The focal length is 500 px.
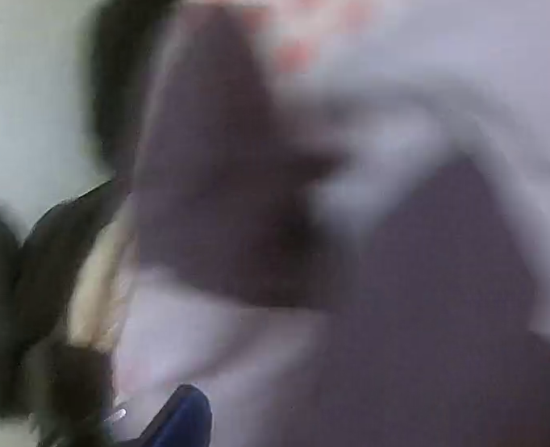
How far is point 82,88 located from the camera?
110.8cm

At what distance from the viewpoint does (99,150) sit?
987mm

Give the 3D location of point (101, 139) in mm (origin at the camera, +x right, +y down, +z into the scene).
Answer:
(-366, -171, 982)

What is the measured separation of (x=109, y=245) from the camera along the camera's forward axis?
73.9 cm

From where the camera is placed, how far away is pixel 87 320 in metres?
0.66

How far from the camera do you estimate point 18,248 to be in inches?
27.69

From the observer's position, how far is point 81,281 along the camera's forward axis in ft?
2.29

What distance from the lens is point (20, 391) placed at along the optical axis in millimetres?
606

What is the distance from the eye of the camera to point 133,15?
97.0cm

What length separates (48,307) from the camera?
64.5cm
